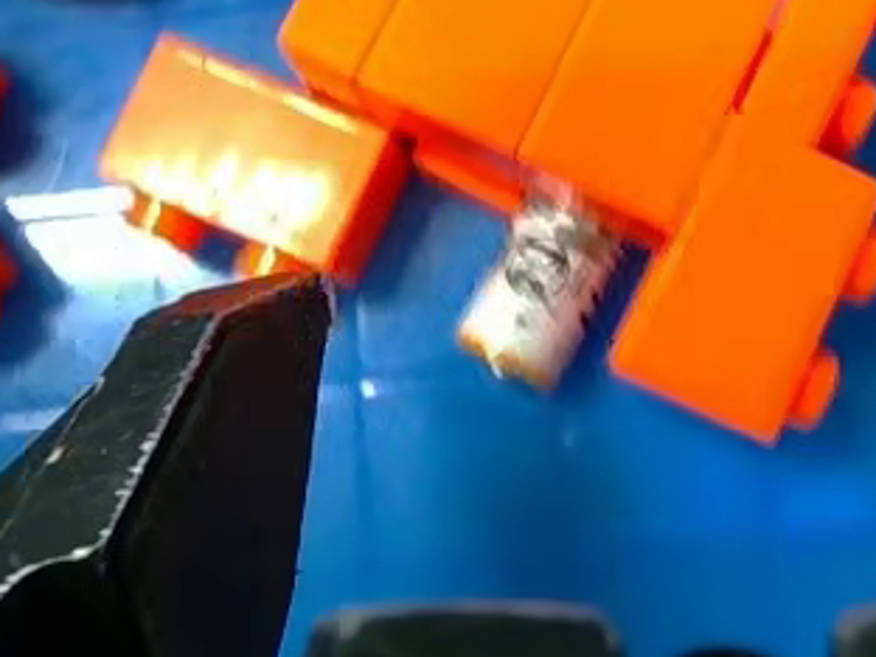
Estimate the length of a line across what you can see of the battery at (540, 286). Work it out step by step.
Real span ≈ 1.2 cm
Edge pixels: (498, 264), (594, 315)
Span in pixels = sqrt((594 - 498)^2 + (315 - 264)^2) = 109 px
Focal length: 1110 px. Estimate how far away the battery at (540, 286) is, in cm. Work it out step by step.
Distance = focal length * real span / span in pixels = 1110 * 1.2 / 109 = 12.2 cm
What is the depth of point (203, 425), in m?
0.071
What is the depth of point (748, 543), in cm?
12.4
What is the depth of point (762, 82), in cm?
11.1
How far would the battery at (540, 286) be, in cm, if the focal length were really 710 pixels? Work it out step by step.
Distance = focal length * real span / span in pixels = 710 * 1.2 / 109 = 7.8 cm
